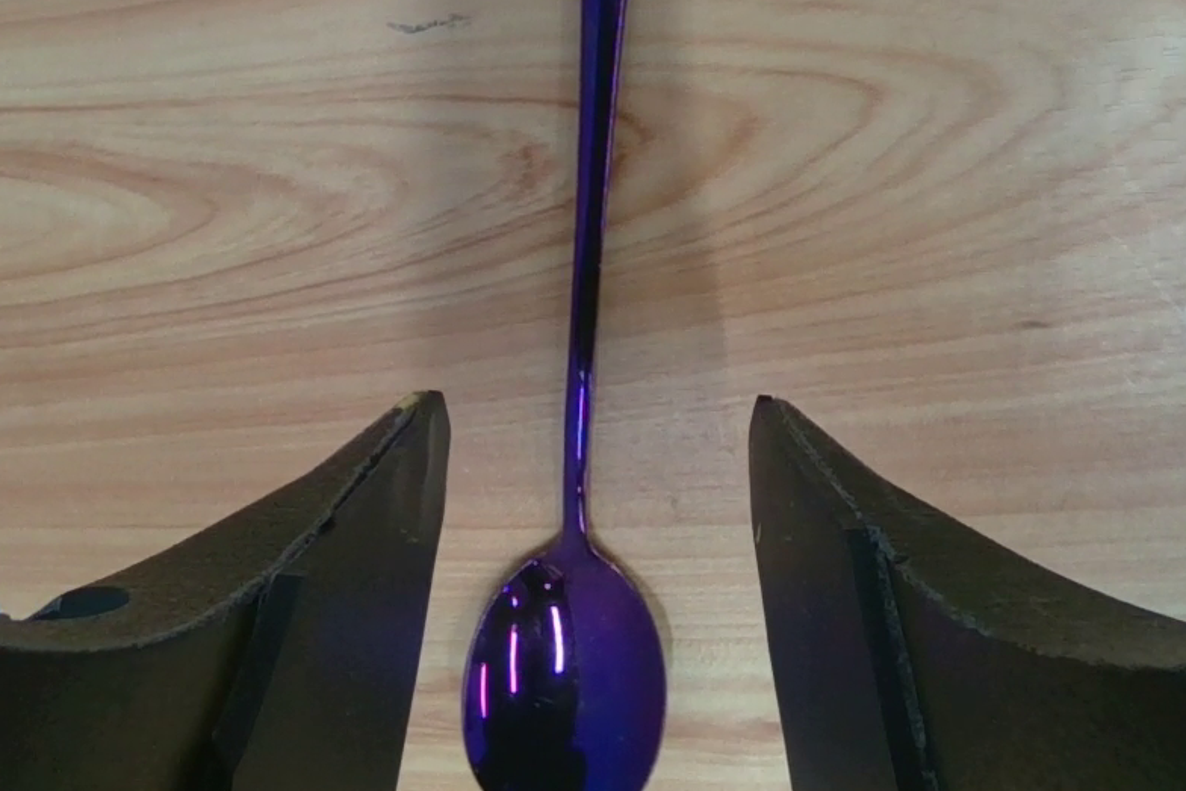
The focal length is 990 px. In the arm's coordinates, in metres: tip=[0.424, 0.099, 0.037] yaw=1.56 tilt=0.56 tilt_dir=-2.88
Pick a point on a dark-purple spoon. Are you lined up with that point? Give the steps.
Dark-purple spoon: at (595, 271)
Where the gripper would land: (622, 361)
Offset right in the image ≈ -0.005 m
Offset up in the image ≈ 0.017 m
Image right, in the arm's axes = (cos(yaw), sin(yaw)) = (cos(1.56), sin(1.56)) = (0.011, 1.000)
Image up, in the arm's axes = (-sin(yaw), cos(yaw)) = (-1.000, 0.011)
Move = offset right × image right + offset up × image up = -0.005 × (0.011, 1.000) + 0.017 × (-1.000, 0.011) = (-0.017, -0.005) m
Target = tip + move = (0.424, 0.099) + (-0.017, -0.005) = (0.407, 0.094) m
Length of the move = √((-0.017)² + (-0.005)²) = 0.018 m
Lined up (within 0.02 m)? 0.018 < 0.02, so yes
